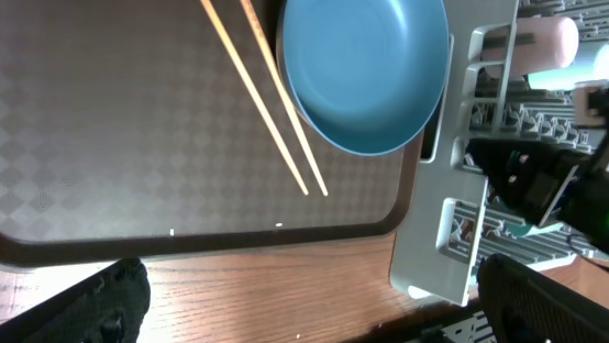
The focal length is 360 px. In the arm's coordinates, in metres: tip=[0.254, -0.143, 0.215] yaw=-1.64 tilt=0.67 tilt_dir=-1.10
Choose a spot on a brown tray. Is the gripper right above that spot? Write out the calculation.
Brown tray: at (118, 152)
Spot straight below the gripper: (147, 158)
Error right in the picture ~ -0.021 m
Error up in the picture ~ 0.007 m
Picture right, in the arm's axes = (cos(yaw), sin(yaw)) = (cos(-1.64), sin(-1.64)) = (-0.069, -0.998)
Picture up, in the arm's axes = (-sin(yaw), cos(yaw)) = (0.998, -0.069)
Move = error right * picture right + error up * picture up = -0.021 * (-0.069, -0.998) + 0.007 * (0.998, -0.069) = (0.008, 0.020) m
Target = tip + move = (0.254, -0.143) + (0.008, 0.020) = (0.262, -0.123) m
Length of the move = sqrt(0.008**2 + 0.020**2) = 0.022 m
Lined up (within 0.02 m)? 0.022 >= 0.02, so no
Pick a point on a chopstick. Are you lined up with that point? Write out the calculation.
Chopstick: at (247, 78)
Spot straight below the gripper: (147, 158)
Error right in the picture ~ 0.085 m
Error up in the picture ~ 0.066 m
Picture right, in the arm's axes = (cos(yaw), sin(yaw)) = (cos(-1.64), sin(-1.64)) = (-0.069, -0.998)
Picture up, in the arm's axes = (-sin(yaw), cos(yaw)) = (0.998, -0.069)
Move = error right * picture right + error up * picture up = 0.085 * (-0.069, -0.998) + 0.066 * (0.998, -0.069) = (0.060, -0.089) m
Target = tip + move = (0.254, -0.143) + (0.060, -0.089) = (0.314, -0.232) m
Length of the move = sqrt(0.060**2 + (-0.089)**2) = 0.107 m
Lined up (within 0.02 m)? 0.107 >= 0.02, so no
